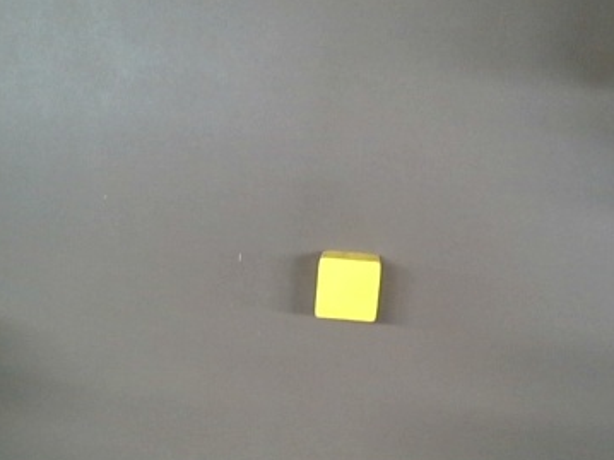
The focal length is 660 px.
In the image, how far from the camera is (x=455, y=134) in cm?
56.4

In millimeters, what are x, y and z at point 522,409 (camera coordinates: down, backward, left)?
(161, -581, -193)

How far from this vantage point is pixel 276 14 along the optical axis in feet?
1.861

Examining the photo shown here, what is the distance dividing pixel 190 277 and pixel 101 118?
0.522 ft

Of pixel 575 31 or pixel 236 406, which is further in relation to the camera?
pixel 236 406

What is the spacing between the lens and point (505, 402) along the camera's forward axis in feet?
1.908

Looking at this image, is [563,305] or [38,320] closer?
[563,305]

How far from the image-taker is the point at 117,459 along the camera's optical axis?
0.615 m

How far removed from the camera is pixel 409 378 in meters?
0.586

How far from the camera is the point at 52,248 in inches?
23.68

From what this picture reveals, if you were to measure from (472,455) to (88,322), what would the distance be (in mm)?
372

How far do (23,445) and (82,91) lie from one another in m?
0.336

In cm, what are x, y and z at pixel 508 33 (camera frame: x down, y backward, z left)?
(-16.3, -55.4, -16.7)

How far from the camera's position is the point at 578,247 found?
56.4 cm

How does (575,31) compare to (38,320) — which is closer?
(575,31)

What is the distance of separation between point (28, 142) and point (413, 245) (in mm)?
352

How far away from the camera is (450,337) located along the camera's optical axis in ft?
1.904

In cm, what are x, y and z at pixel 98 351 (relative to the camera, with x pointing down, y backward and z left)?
(11.2, -60.7, 19.2)

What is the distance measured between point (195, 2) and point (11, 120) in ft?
0.638

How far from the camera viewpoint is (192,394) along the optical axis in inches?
23.76

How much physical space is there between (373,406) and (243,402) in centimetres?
11.9
